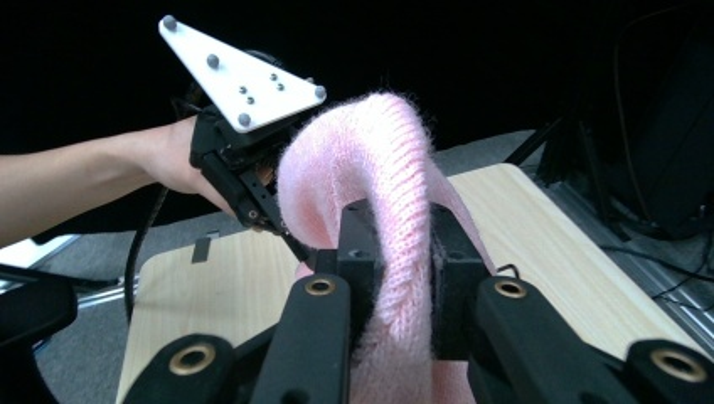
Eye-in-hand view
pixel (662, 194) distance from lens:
1211 mm
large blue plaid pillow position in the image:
No large blue plaid pillow in this image
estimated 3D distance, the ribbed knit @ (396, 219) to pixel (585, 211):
1605 mm
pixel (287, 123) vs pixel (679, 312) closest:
Pixel (287, 123)
